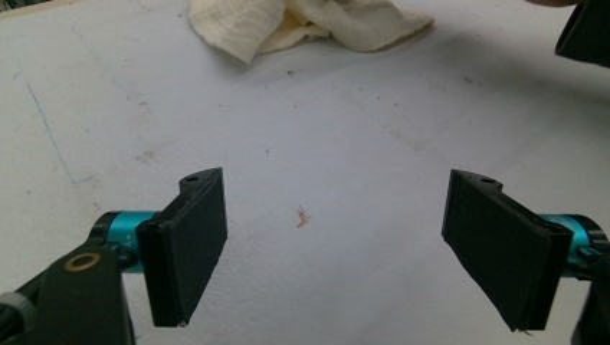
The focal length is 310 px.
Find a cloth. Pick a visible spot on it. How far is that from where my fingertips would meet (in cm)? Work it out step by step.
Where the fingertips would meet: at (333, 190), depth ≈ 11.2 cm
Cloth: at (248, 26), depth ≈ 25.2 cm
Forward = object depth - fingertip depth = 25.2 - 11.2 = 14.0 cm
Right of the fingertips ≈ -5.6 cm
Down from the fingertips ≈ -12.5 cm
Total distance = √(forward² + right² + down²) = √(14.0² + (-5.6)² + (-12.5)²) = 19.6 cm
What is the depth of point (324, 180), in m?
0.184
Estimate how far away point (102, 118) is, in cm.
21.6
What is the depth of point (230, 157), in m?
0.195
